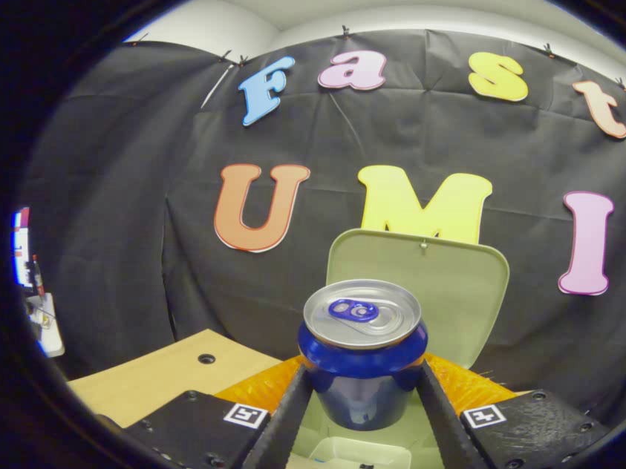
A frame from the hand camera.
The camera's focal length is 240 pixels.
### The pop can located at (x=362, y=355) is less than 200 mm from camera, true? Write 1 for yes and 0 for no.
1

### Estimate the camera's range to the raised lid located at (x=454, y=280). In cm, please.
I'd say 19.9 cm.

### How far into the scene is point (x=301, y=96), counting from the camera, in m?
Point (x=301, y=96) sits about 0.705 m away.

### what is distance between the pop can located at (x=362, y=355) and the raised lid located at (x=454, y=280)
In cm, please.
I'd say 16.3 cm.

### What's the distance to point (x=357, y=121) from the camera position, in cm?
Depth: 63.0 cm.

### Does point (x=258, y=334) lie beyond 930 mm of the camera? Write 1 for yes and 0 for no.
0

